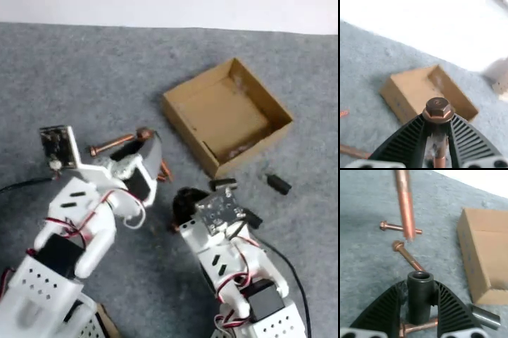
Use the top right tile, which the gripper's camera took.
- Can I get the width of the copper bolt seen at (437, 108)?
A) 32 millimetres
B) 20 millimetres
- B
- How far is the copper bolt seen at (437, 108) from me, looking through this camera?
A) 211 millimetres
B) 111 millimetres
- B
